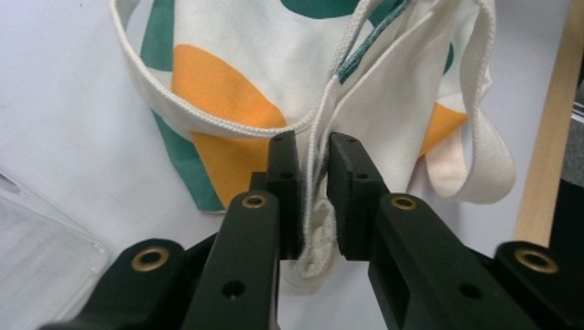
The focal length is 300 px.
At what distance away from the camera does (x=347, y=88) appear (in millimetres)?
122

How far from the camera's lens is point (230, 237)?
0.06 meters

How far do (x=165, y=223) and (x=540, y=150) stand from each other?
27.8 centimetres

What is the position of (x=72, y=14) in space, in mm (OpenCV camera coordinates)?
(-185, -128, 250)

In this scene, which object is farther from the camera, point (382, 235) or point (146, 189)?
point (146, 189)

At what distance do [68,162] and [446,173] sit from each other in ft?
0.79

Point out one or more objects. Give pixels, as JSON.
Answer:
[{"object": "cream strap", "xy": [482, 150]}]

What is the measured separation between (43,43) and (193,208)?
0.624ft

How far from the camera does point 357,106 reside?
0.415 ft

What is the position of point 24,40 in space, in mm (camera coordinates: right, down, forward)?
(-209, -97, 232)

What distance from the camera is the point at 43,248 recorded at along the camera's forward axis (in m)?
0.16

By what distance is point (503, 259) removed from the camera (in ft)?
0.20

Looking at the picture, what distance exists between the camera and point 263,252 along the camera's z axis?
0.06 metres

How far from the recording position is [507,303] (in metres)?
0.05

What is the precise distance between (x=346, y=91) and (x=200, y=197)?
105mm

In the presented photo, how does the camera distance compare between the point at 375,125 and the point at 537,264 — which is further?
the point at 375,125

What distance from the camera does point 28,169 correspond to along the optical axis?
18.1 centimetres

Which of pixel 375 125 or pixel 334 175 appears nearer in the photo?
pixel 334 175
